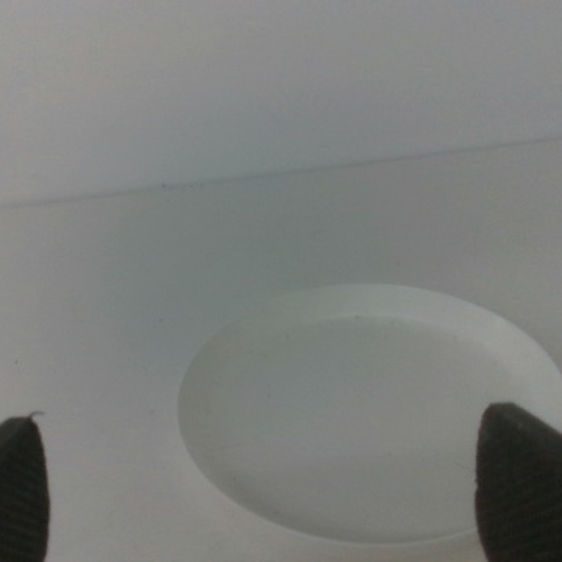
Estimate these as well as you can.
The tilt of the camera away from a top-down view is 59°.
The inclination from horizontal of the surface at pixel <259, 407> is 1°.
